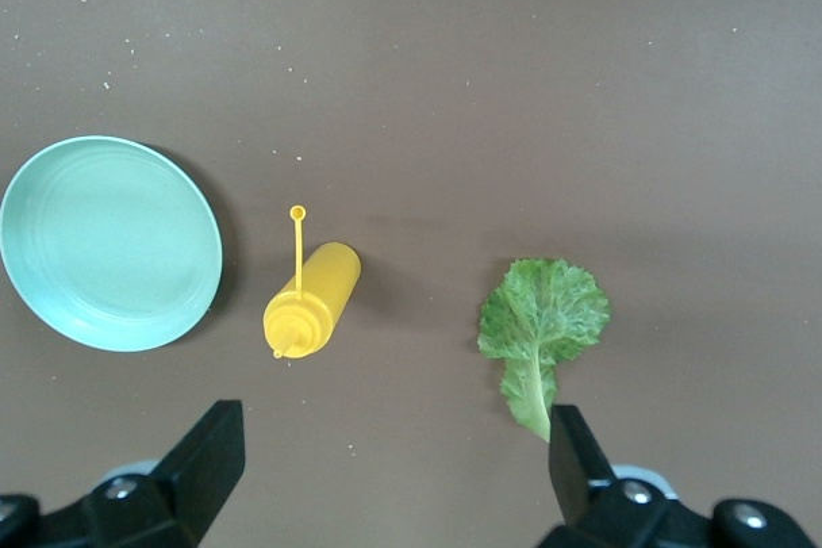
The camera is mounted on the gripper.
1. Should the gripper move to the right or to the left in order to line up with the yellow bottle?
left
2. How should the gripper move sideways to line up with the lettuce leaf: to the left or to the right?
right
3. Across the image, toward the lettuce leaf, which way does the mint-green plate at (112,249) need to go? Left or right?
right
